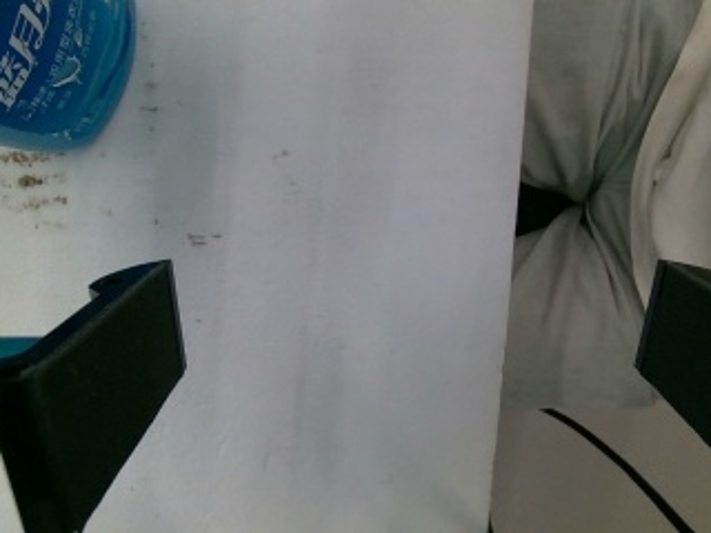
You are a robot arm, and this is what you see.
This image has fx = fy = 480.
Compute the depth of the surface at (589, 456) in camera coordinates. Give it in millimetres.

The camera is 984 mm from the surface at (589, 456).

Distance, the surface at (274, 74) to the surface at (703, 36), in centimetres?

Just about 30.1 cm.

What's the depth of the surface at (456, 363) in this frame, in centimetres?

25.7 cm, roughly.

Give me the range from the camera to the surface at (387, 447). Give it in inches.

About 10.2 in.

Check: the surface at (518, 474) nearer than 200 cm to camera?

Yes

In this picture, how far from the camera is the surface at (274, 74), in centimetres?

Around 23.1 cm.

